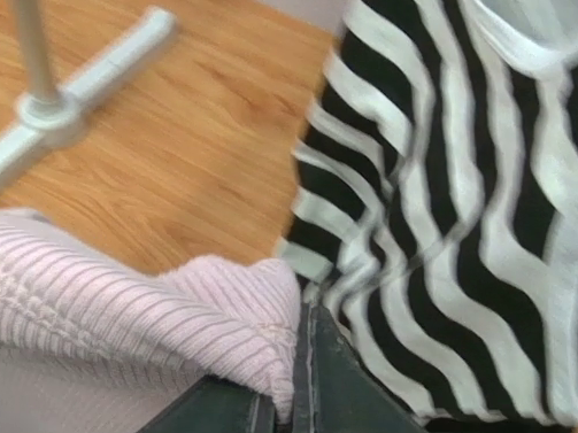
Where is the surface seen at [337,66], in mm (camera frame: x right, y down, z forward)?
(30, -92, 457)

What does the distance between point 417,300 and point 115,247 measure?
1.228 ft

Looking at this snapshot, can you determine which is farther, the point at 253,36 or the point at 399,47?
the point at 253,36

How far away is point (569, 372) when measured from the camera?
10.38 inches

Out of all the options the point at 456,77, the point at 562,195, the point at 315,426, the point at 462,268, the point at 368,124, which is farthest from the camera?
the point at 368,124

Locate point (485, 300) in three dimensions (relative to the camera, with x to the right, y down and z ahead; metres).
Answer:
(0.076, 0.032, 0.286)

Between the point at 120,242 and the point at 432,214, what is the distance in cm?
35.4

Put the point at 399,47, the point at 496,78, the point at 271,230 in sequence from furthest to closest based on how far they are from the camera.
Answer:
the point at 271,230, the point at 399,47, the point at 496,78

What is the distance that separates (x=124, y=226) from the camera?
25.37 inches

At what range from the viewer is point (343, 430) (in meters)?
0.082

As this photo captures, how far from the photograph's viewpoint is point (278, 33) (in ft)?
2.728

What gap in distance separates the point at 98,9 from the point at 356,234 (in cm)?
50.5

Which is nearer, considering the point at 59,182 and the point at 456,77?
the point at 456,77

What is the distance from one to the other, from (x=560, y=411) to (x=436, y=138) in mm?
147

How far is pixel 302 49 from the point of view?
2.676 feet

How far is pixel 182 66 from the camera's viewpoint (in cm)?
78.7

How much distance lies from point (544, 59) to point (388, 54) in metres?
0.168

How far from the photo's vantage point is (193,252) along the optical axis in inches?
24.88

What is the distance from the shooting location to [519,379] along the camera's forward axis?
291mm

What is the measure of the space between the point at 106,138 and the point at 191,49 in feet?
0.513

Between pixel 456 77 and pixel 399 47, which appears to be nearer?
pixel 456 77

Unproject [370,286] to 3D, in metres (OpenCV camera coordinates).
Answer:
(0.041, 0.035, 0.368)

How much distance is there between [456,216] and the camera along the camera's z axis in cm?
33.1
